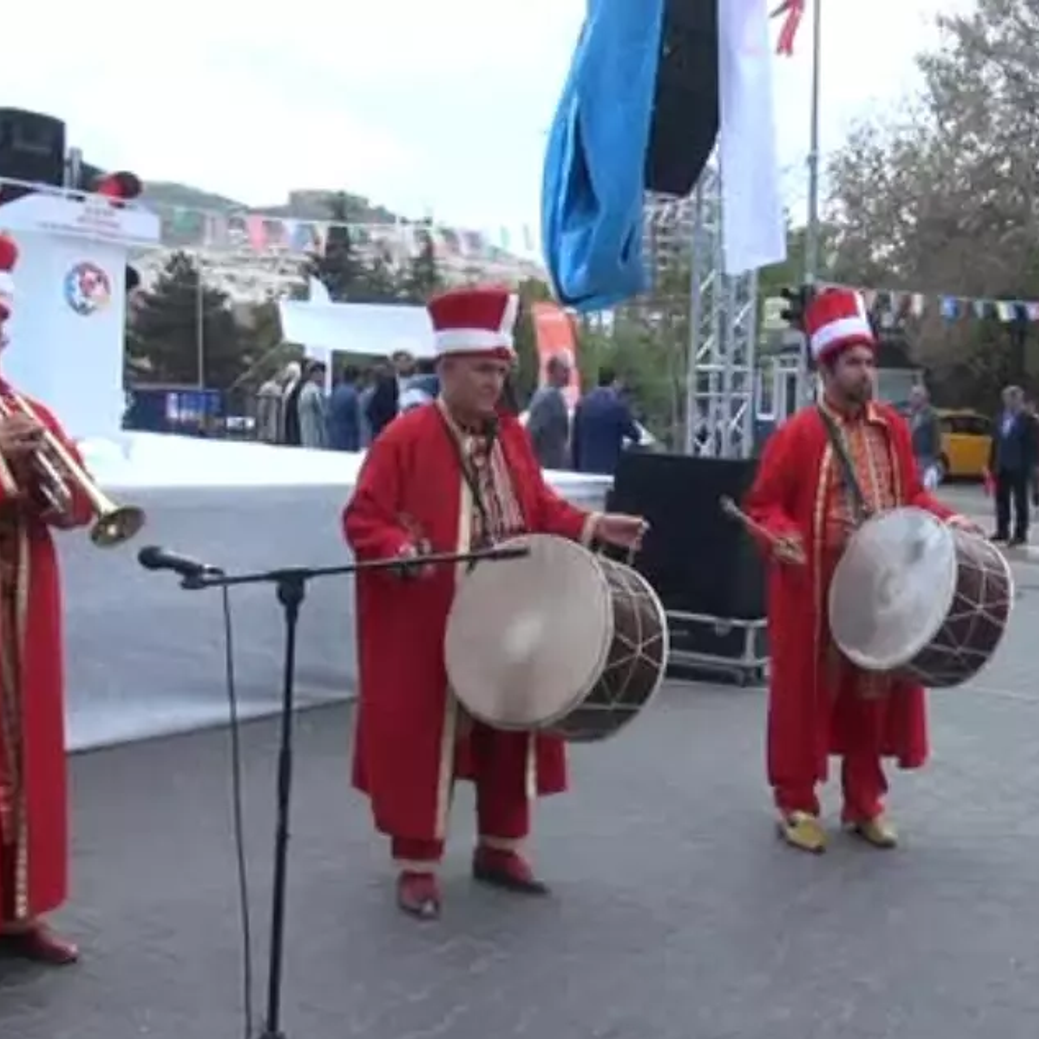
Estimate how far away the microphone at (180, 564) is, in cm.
383.2
